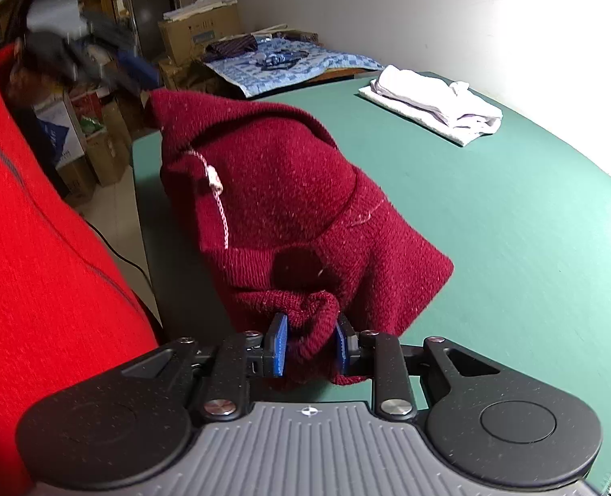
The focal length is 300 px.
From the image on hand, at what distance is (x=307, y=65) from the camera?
0.748 metres

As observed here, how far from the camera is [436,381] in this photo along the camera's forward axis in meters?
0.071

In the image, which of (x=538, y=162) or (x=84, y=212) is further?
(x=84, y=212)

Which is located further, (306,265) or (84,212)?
(84,212)

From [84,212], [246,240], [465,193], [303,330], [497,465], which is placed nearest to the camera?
[497,465]

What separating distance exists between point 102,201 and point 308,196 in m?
1.833

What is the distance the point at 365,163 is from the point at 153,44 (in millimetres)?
2831

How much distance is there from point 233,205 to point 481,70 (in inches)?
28.98

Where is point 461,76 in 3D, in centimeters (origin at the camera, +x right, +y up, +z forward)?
(40.5, 44.9, 62.2)

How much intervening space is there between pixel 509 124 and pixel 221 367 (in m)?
0.650

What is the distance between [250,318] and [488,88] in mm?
769

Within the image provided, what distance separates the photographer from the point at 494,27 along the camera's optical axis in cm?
45.9

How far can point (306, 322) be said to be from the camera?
136 mm

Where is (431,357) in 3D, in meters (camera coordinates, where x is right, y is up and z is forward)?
(0.037, -0.032, 0.080)

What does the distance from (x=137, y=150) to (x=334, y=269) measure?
1.499 feet

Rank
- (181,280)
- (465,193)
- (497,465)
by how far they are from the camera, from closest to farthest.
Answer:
(497,465)
(181,280)
(465,193)

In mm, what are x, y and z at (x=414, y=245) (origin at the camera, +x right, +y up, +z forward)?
(60, 2, 159)

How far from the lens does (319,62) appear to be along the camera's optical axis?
769 mm

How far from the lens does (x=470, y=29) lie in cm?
51.7

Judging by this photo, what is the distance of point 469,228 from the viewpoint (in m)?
0.283

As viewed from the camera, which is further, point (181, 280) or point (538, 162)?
point (538, 162)

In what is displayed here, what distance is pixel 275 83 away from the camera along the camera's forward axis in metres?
0.664

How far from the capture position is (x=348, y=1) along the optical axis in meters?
0.787
